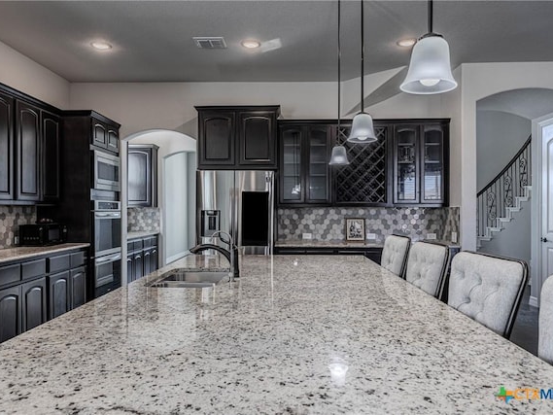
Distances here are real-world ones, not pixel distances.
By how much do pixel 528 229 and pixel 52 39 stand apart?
24.0 ft

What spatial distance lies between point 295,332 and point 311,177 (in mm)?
3786

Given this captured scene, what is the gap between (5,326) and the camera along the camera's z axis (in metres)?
3.06

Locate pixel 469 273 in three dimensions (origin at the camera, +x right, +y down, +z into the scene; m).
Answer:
(0.78, 0.27, 1.70)

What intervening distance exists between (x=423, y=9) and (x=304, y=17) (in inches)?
36.1

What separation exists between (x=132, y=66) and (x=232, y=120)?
1.23 meters

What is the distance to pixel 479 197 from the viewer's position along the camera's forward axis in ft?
26.1

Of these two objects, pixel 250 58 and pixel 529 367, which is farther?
pixel 250 58

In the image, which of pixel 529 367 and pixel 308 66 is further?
pixel 308 66

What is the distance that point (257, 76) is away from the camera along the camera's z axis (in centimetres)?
489

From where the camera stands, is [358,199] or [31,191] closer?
[31,191]

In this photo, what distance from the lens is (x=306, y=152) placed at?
4907mm

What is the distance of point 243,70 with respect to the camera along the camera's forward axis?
467 cm

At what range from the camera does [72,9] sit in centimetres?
320

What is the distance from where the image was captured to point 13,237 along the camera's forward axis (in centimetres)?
402

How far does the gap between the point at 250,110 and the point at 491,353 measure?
157 inches

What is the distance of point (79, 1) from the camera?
308 centimetres

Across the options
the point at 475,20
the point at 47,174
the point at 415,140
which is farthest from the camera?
the point at 415,140

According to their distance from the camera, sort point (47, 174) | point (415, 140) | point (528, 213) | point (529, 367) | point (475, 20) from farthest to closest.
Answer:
1. point (528, 213)
2. point (415, 140)
3. point (47, 174)
4. point (475, 20)
5. point (529, 367)

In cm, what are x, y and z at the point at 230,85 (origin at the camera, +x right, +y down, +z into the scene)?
(-56, -151, 513)

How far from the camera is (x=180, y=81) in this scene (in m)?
5.09

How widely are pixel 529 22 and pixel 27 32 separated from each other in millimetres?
4291

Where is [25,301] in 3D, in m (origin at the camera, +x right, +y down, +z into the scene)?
(-1.99, 0.75, 3.27)
